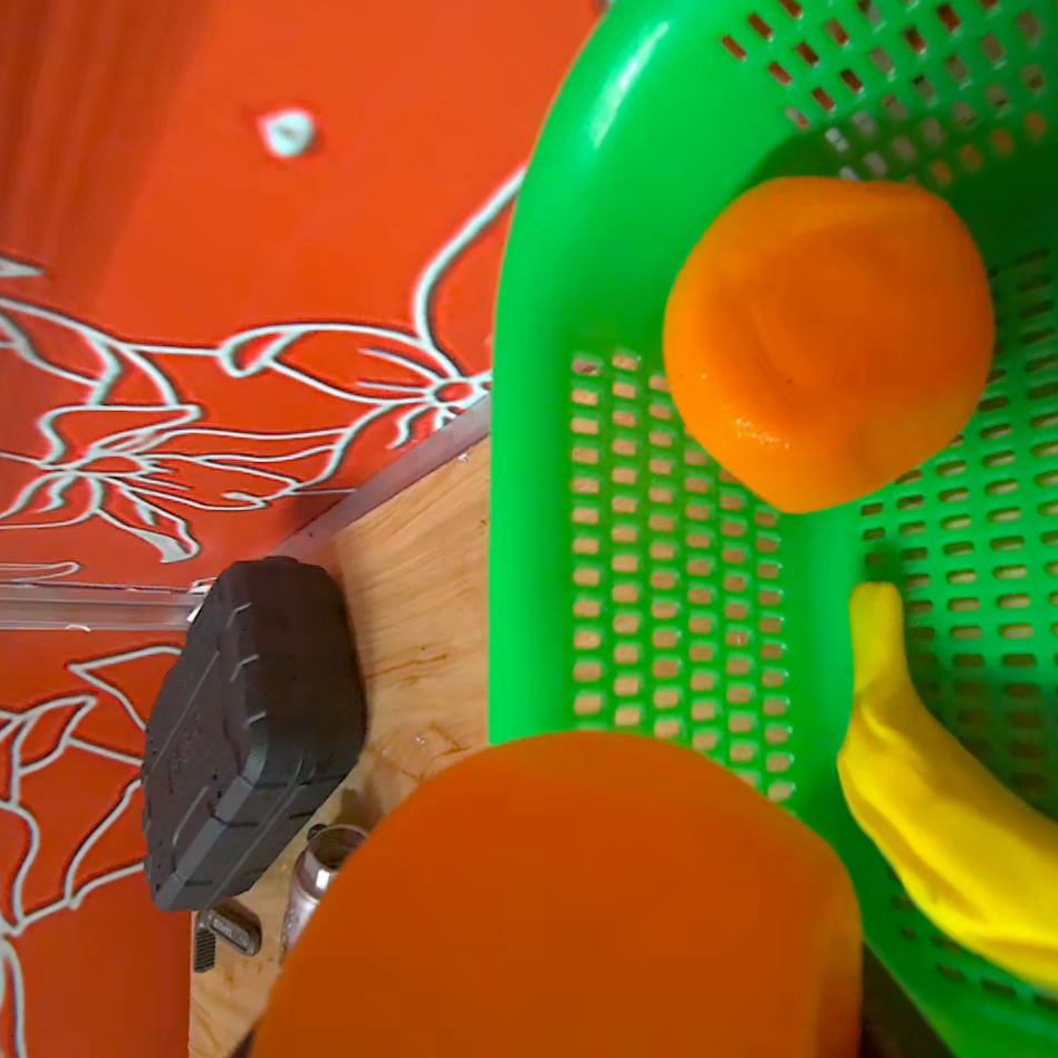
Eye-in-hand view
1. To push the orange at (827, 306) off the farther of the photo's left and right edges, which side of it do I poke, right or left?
right
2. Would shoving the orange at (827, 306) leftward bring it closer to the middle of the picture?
yes
